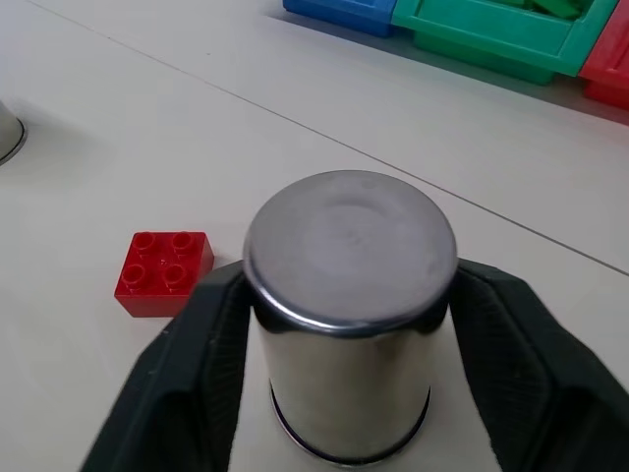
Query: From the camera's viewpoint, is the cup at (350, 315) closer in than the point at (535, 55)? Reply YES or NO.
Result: YES
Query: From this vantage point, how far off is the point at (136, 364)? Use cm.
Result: 6 cm from the camera.
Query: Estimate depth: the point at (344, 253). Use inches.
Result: 3 in or so.
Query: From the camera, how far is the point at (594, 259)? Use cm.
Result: Roughly 18 cm from the viewpoint.
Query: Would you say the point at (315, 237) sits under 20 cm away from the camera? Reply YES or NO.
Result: YES
